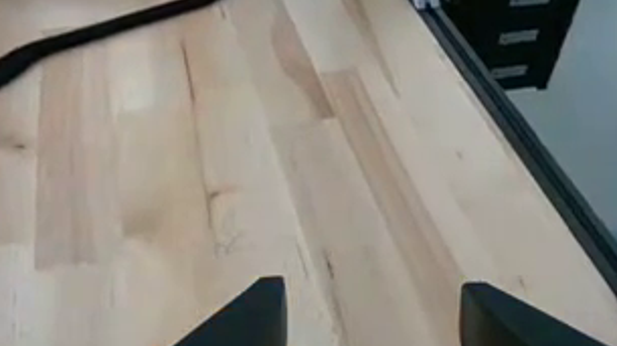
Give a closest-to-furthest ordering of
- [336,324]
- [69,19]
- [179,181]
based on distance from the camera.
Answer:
1. [336,324]
2. [179,181]
3. [69,19]

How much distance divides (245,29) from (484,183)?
0.242 meters

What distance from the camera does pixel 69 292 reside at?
0.338 meters

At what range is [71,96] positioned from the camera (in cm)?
46.9

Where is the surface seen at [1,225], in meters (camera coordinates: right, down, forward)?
(-0.175, 0.030, 0.373)

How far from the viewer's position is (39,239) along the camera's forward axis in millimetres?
366

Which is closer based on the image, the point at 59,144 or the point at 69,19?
the point at 59,144

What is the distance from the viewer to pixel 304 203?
39.4cm

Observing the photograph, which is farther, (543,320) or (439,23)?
(439,23)

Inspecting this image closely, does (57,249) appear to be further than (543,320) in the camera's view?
Yes

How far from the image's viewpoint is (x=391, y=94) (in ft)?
1.593

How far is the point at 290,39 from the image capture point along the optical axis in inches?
21.11

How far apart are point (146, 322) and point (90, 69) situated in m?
0.241

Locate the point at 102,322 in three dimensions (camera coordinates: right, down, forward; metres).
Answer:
(-0.103, 0.075, 0.325)

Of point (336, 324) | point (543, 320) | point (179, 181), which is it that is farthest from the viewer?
point (179, 181)

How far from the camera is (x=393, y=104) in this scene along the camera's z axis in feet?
1.558

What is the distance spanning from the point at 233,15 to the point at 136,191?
22.3cm

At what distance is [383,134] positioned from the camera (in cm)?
44.8

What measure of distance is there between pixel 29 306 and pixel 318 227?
0.160m

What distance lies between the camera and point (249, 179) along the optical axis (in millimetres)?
410

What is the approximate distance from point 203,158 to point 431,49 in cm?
22.1

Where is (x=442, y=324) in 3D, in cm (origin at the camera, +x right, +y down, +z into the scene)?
(6.8, 7.7, 33.0)

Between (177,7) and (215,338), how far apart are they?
20.00 inches
